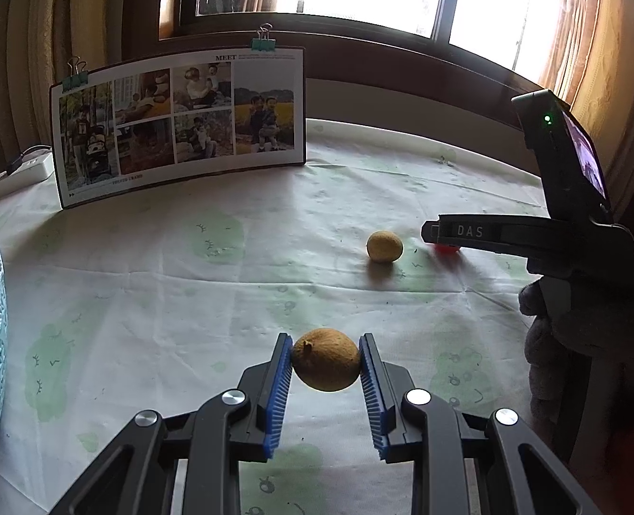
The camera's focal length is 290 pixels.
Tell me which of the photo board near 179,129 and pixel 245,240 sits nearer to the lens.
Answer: Pixel 245,240
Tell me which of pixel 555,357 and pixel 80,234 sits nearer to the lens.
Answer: Pixel 555,357
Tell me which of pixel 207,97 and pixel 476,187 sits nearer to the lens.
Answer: Pixel 207,97
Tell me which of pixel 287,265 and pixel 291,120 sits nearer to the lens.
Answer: Pixel 287,265
